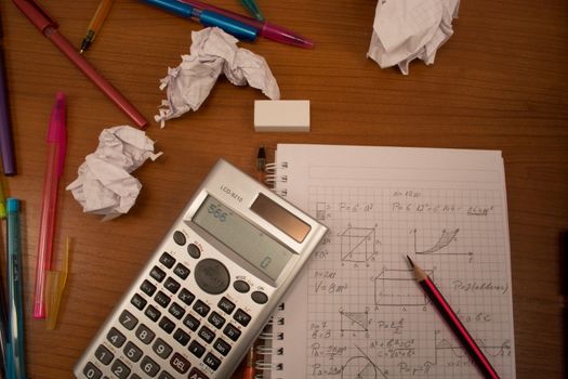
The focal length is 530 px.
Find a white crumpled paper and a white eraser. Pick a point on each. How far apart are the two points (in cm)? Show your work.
White crumpled paper: pixel (209, 70), depth ≈ 35.1 cm
White eraser: pixel (281, 115), depth ≈ 34.8 cm
Offset across the image ≈ 5.6 cm
Depth offset = 35.1 - 34.8 = 0.3 cm
Distance = sqrt(offset across the image^2 + depth offset^2) = sqrt(5.6^2 + 0.3^2) = 5.6 cm
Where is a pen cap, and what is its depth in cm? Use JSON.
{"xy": [228, 25], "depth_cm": 36.2}
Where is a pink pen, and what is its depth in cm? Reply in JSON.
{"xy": [49, 200], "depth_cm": 34.0}
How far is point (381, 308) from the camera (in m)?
0.33
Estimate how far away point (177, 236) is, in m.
0.32
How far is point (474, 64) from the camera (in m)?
0.37
